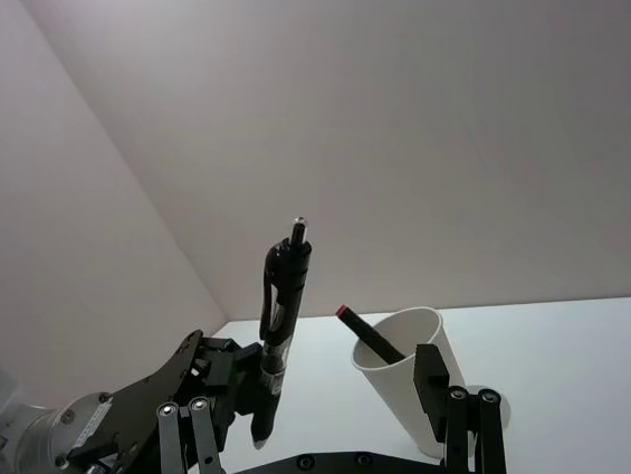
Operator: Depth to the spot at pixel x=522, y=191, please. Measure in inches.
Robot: 18.3 in.
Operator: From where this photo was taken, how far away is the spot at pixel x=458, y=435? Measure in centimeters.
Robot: 14.3 cm.
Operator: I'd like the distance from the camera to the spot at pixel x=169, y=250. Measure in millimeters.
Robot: 990 mm.
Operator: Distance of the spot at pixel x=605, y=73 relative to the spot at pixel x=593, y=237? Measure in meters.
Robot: 0.164 m.
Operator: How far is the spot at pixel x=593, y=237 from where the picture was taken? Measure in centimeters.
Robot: 44.5 cm.
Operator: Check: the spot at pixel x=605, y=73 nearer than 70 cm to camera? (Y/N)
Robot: Y.
